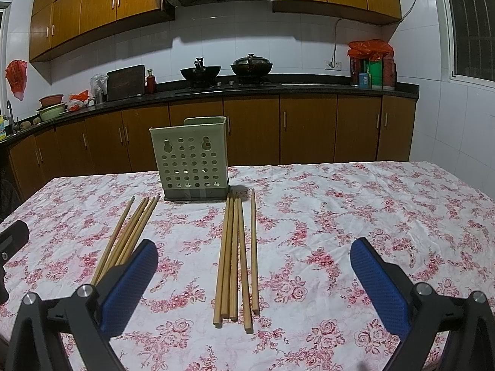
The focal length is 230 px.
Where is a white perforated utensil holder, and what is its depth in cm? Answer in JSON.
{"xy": [190, 153], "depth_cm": 39.3}
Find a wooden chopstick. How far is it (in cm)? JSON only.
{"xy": [125, 213], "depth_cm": 38.2}
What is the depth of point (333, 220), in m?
0.35
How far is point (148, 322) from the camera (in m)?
0.19
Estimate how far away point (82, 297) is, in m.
0.06
